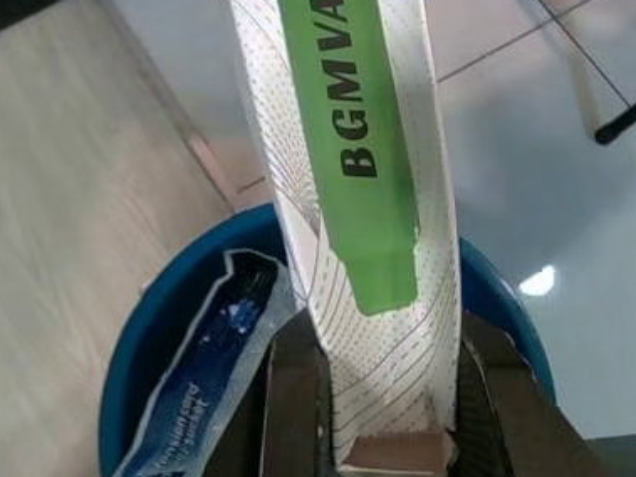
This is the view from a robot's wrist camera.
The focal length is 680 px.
What is the Euclidean distance between the bin seen at (146, 403) and the green BGMVAPE label seen at (344, 128)?
(a) 10.9 centimetres
(b) 40.2 centimetres
(c) 21.0 centimetres
(b) 40.2 centimetres
what's the real distance the point at (287, 449) to the point at (480, 37)
(a) 155.4 centimetres
(b) 90.8 centimetres
(b) 90.8 centimetres
how far between the point at (215, 126) and the point at (631, 215)
(a) 101.6 centimetres
(b) 28.1 centimetres
(c) 193.2 centimetres
(d) 53.4 centimetres
(d) 53.4 centimetres
For this image, determine the depth of the green BGMVAPE label seen at (344, 128).
(a) 13.1 centimetres
(b) 6.2 centimetres
(c) 4.2 centimetres
(d) 9.0 centimetres
(d) 9.0 centimetres
The point at (287, 449) or the bin seen at (146, 403): which one is nearer the camera?
(a) the bin seen at (146, 403)
(b) the point at (287, 449)
(b) the point at (287, 449)
